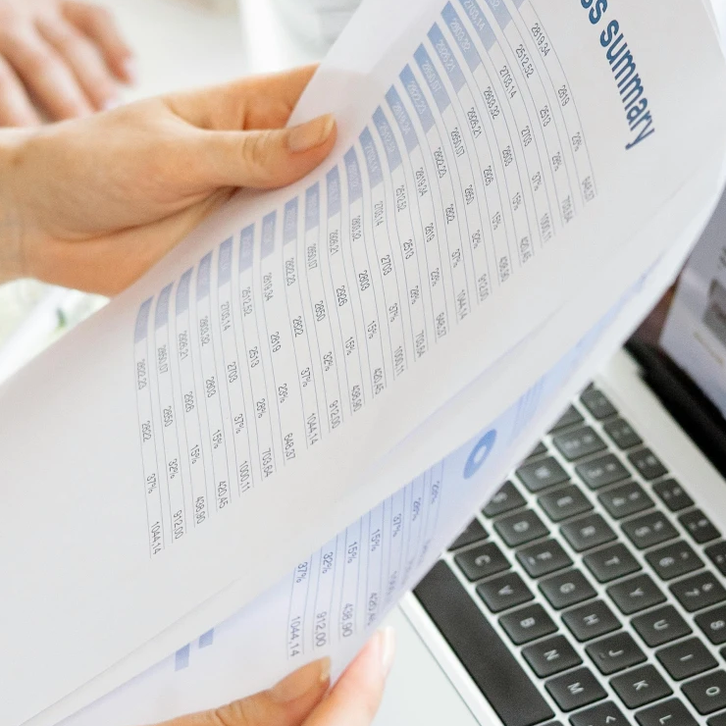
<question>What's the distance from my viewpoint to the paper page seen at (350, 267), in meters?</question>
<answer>0.779 meters</answer>
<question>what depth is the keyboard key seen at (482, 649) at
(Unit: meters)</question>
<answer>0.892 meters</answer>
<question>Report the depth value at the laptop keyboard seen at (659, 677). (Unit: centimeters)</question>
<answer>87.7 centimeters</answer>
